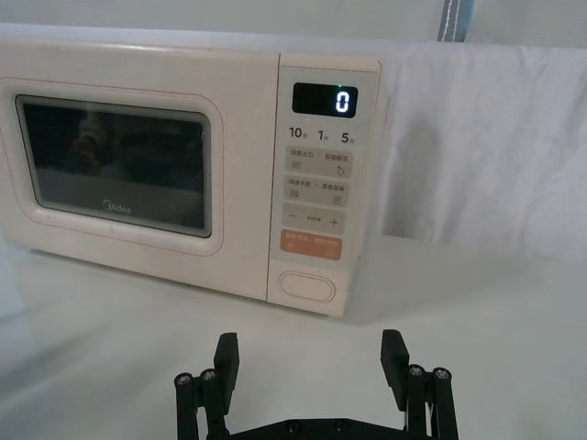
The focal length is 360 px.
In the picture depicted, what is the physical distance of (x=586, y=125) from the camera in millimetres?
545

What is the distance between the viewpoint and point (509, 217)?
0.613 m

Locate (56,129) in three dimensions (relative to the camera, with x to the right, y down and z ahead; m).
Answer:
(-0.247, -0.097, 0.373)

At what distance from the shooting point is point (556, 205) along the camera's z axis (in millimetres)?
591

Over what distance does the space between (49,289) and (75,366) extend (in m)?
0.133

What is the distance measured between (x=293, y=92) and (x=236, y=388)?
0.800 ft

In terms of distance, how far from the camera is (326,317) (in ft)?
1.257

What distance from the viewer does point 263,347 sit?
0.336 meters

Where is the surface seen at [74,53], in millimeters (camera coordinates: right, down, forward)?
(-201, -155, 329)

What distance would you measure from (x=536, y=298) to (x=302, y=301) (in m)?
0.308

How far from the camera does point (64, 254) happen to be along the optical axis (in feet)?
1.415

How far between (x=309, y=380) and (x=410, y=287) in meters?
0.206

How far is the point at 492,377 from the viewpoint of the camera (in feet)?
1.061

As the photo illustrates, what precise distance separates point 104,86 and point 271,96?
16.4cm

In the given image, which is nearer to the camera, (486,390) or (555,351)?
(486,390)

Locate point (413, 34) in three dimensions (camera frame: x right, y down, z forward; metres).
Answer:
(0.221, -0.344, 0.656)

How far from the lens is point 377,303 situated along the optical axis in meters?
0.413

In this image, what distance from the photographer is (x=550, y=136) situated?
561 mm

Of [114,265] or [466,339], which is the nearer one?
[466,339]

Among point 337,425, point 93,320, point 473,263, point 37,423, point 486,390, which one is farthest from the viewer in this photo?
point 473,263

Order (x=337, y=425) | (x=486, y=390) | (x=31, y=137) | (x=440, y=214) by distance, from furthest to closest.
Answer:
(x=440, y=214), (x=31, y=137), (x=486, y=390), (x=337, y=425)

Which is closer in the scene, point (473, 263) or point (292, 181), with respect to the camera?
point (292, 181)

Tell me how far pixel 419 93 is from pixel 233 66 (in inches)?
15.58
